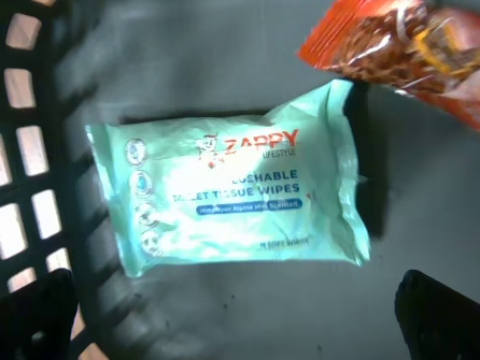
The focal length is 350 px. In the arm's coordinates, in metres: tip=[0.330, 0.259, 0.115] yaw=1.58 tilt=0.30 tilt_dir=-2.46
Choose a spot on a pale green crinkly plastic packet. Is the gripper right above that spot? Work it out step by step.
Pale green crinkly plastic packet: at (228, 188)
Spot straight below the gripper: (257, 213)
Error right in the image: about -0.014 m
Error up in the image: about 0.010 m
Image right, in the arm's axes = (cos(yaw), sin(yaw)) = (cos(1.58), sin(1.58)) = (-0.009, 1.000)
Image up, in the arm's axes = (-sin(yaw), cos(yaw)) = (-1.000, -0.009)
Move = error right * image right + error up * image up = -0.014 * (-0.009, 1.000) + 0.010 * (-1.000, -0.009) = (-0.010, -0.014) m
Target = tip + move = (0.330, 0.259) + (-0.010, -0.014) = (0.320, 0.245) m
Length of the move = sqrt((-0.010)^2 + (-0.014)^2) = 0.017 m
Lined up (within 0.02 m)? 0.017 < 0.02, so yes
